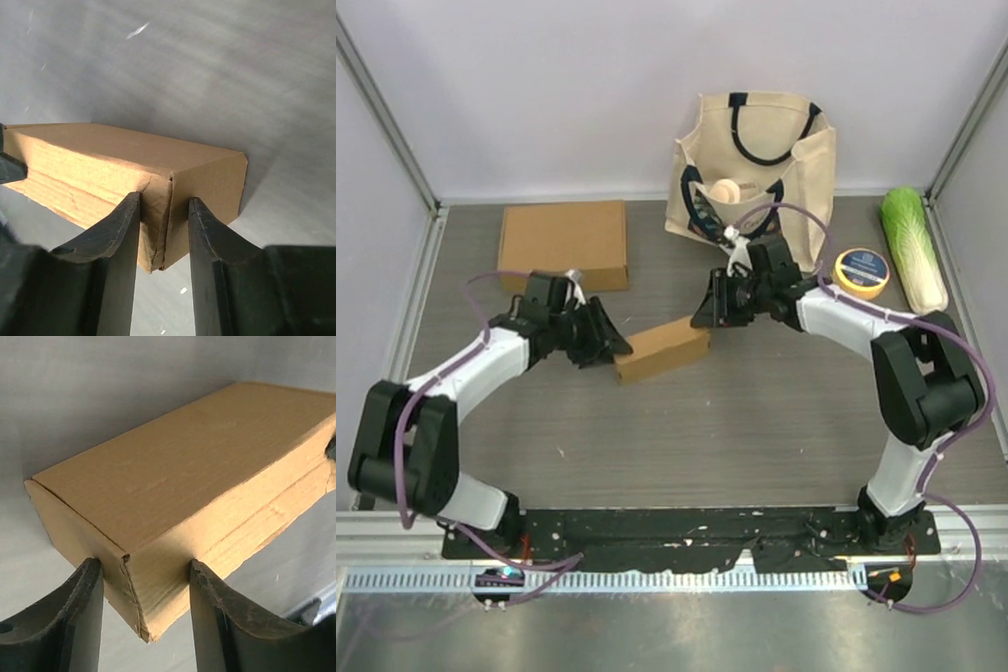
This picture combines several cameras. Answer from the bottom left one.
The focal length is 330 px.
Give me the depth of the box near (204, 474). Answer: 15.6 cm
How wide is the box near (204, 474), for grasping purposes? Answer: 10.3 cm
